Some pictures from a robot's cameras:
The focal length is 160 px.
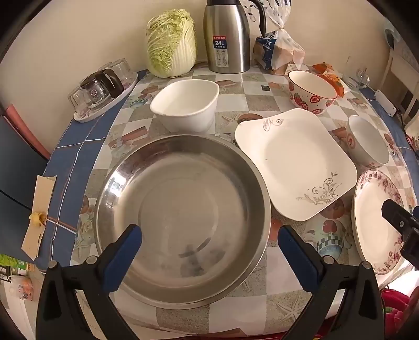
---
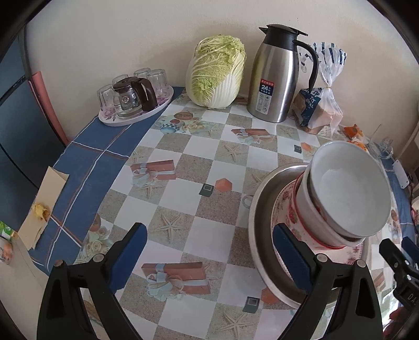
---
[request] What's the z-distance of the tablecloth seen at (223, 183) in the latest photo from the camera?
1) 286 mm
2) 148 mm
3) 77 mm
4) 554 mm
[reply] 1)
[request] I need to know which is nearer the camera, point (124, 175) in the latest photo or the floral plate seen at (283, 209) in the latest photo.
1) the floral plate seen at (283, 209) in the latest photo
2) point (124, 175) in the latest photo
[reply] 1)
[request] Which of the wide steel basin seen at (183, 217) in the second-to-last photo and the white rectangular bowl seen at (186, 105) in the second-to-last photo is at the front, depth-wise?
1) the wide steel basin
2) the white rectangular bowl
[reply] 1)
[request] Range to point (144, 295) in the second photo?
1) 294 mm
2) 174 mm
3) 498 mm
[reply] 2)
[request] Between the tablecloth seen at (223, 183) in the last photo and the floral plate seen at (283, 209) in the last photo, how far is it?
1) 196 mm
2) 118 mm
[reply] 2)
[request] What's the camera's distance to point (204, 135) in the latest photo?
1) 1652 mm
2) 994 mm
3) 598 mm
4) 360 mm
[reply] 4)
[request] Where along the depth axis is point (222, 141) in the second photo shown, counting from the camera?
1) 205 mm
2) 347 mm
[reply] 2)
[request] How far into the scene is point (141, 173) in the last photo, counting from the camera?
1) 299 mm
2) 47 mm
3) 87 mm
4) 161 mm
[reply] 1)
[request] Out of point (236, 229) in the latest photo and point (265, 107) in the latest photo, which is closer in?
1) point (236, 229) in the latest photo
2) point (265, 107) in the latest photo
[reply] 1)
